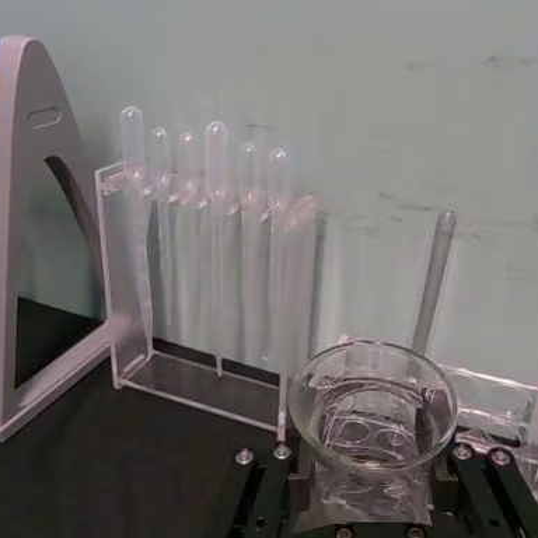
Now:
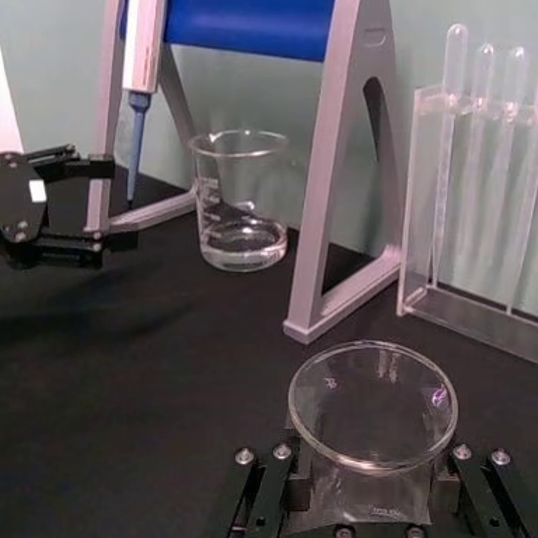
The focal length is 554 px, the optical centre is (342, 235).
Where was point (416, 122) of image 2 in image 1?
[101, 201]
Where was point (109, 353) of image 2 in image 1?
out of view
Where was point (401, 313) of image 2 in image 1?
[118, 386]
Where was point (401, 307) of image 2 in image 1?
[117, 381]
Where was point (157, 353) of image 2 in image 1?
out of view
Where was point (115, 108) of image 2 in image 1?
out of view
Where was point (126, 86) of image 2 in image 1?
out of view
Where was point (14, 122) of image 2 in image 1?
out of view
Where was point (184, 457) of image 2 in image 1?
out of view
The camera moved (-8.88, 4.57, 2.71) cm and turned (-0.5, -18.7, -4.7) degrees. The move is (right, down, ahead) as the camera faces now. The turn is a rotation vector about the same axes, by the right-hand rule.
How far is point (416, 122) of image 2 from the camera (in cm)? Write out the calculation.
Same point in image 1: (101, 201)
Lens distortion: small
Without the rotation = (101, 201) rotated by (0.5, 18.7, 4.7) degrees = (299, 188)
Disparity in x = 299 - 416 = -117 px
Pixels from centre = 299 - 342 = -43 px
Depth = (focal length * move right - pixels from centre * move ahead) / disparity = (554 * (-8.88) - (-43) * 2.71) / (-117) = (-4919.52 - (-116.53)) / (-117) = -4802.99 / (-117) = 41.1 cm
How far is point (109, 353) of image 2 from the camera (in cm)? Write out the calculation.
Same point in image 1: out of view, so can't triangulate
Depth by eye ~ 40.9 cm
